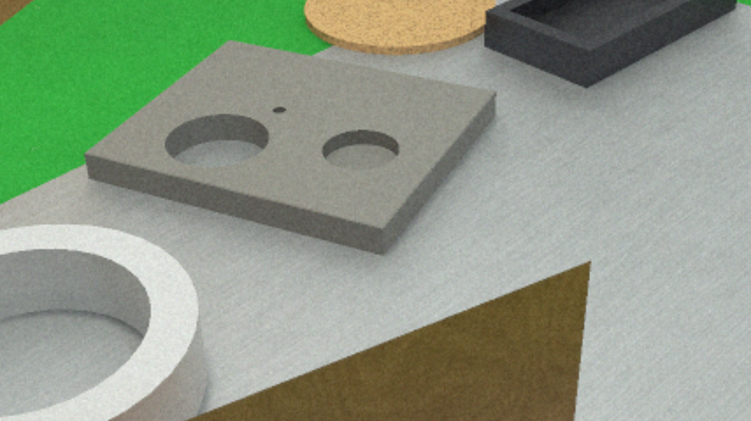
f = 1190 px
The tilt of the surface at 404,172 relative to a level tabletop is 0°.
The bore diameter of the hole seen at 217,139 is 39 mm.
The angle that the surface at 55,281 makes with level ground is 90°.
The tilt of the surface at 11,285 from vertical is 0°.
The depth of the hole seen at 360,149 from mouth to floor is 6 mm.
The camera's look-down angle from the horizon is 34°.
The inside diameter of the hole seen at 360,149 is 28 mm.
